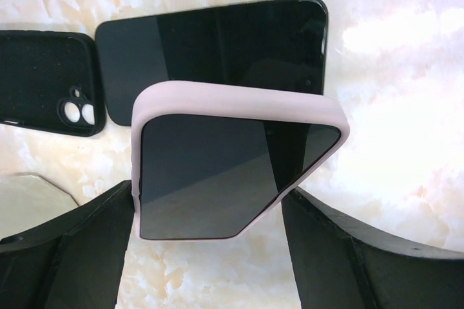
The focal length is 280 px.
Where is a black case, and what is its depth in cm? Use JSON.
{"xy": [26, 69], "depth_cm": 22.0}
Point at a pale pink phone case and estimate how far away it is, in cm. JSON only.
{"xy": [189, 98], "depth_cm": 7.8}
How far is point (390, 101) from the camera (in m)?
0.15
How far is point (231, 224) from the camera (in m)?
0.16
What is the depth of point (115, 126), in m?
0.22
